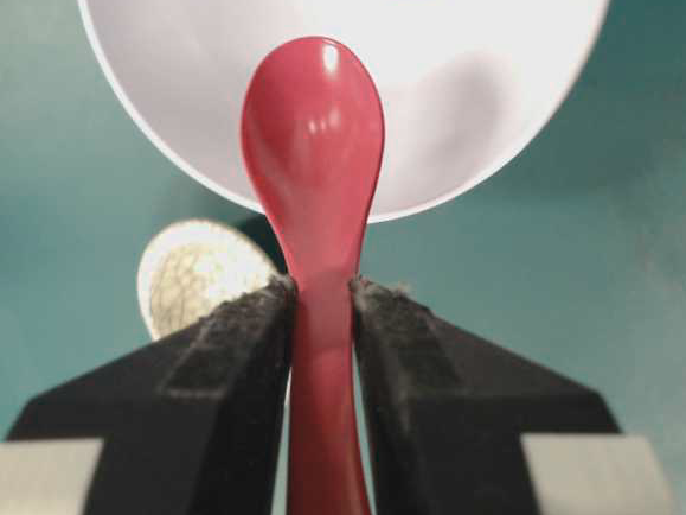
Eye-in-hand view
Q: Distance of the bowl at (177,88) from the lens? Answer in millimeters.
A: 236
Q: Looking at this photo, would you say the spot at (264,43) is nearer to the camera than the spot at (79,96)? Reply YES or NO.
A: YES
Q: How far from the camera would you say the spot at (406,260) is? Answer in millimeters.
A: 293
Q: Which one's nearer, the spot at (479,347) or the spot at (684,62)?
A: spot at (479,347)
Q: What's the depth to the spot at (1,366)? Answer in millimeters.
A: 369
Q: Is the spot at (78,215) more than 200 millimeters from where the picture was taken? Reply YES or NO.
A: YES
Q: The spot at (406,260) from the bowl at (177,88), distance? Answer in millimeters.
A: 108
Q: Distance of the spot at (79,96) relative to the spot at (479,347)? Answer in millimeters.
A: 251
